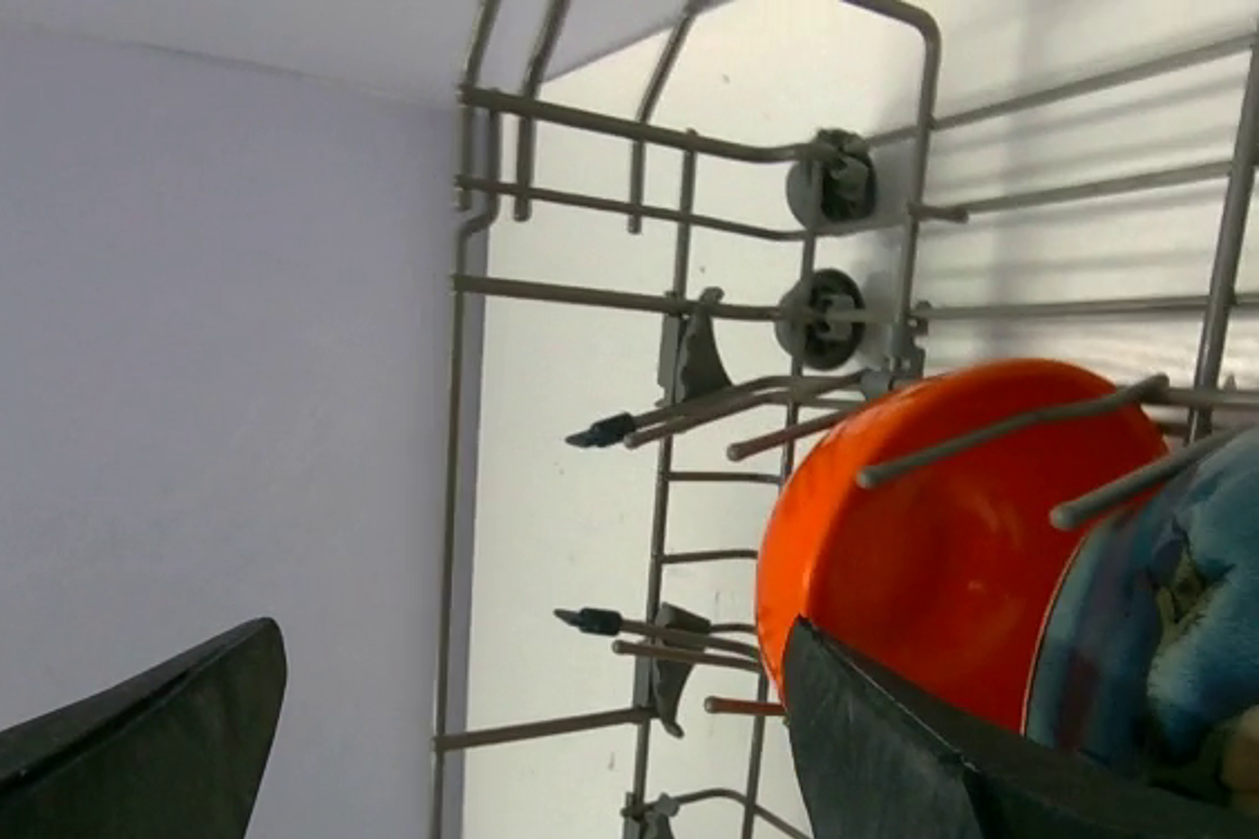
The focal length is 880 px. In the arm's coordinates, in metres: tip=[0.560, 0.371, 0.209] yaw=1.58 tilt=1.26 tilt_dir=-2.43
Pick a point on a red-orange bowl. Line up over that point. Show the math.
Red-orange bowl: at (933, 569)
Going straight down, the gripper lands at: (962, 603)
Offset right in the image ~ -0.004 m
Offset up in the image ~ 0.008 m
Image right, in the arm's axes = (cos(yaw), sin(yaw)) = (cos(1.58), sin(1.58)) = (-0.009, 1.000)
Image up, in the arm's axes = (-sin(yaw), cos(yaw)) = (-1.000, -0.009)
Move = offset right * image right + offset up * image up = -0.004 * (-0.009, 1.000) + 0.008 * (-1.000, -0.009) = (-0.008, -0.004) m
New position = tip + move = (0.560, 0.371) + (-0.008, -0.004) = (0.552, 0.367) m
Distance to move = sqrt((-0.008)**2 + (-0.004)**2) = 0.009 m
Lined up before moving (within 0.02 m)? 0.009 < 0.02, so yes
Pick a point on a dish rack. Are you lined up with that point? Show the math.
Dish rack: at (824, 318)
Going straight down, the gripper lands at: (962, 603)
Offset right in the image ~ -0.101 m
Offset up in the image ~ 0.083 m
Image right, in the arm's axes = (cos(yaw), sin(yaw)) = (cos(1.58), sin(1.58)) = (-0.009, 1.000)
Image up, in the arm's axes = (-sin(yaw), cos(yaw)) = (-1.000, -0.009)
Move = offset right * image right + offset up * image up = -0.101 * (-0.009, 1.000) + 0.083 * (-1.000, -0.009) = (-0.082, -0.102) m
New position = tip + move = (0.560, 0.371) + (-0.082, -0.102) = (0.478, 0.269) m
Distance to move = sqrt((-0.082)**2 + (-0.102)**2) = 0.131 m
Lined up (within 0.02 m)? 0.131 >= 0.02, so no
